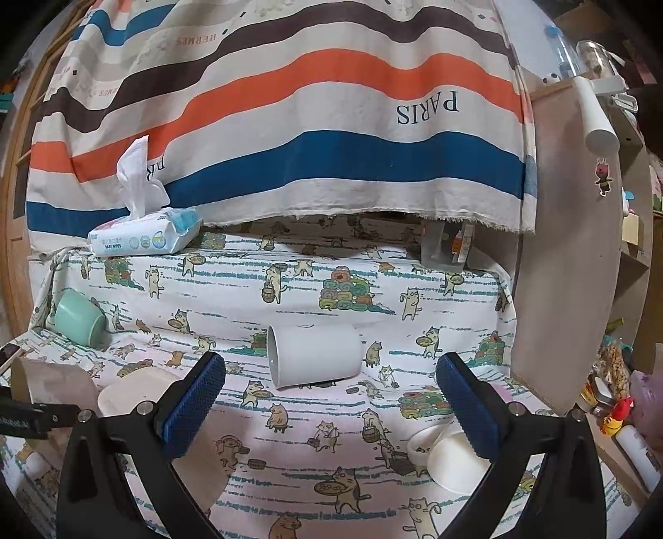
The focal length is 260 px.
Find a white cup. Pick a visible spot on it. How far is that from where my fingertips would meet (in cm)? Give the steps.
Where the fingertips would meet: pixel (333, 350), depth ≈ 12.9 cm
White cup: pixel (315, 356), depth ≈ 29.2 cm
Forward = object depth - fingertip depth = 29.2 - 12.9 = 16.3 cm
Right of the fingertips ≈ -2.1 cm
Down from the fingertips ≈ 5.4 cm
Straight-line distance = sqrt(forward^2 + right^2 + down^2) = sqrt(16.3^2 + (-2.1)^2 + 5.4^2) = 17.3 cm
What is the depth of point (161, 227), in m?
0.318
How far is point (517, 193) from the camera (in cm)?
29.1
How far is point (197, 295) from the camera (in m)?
0.336
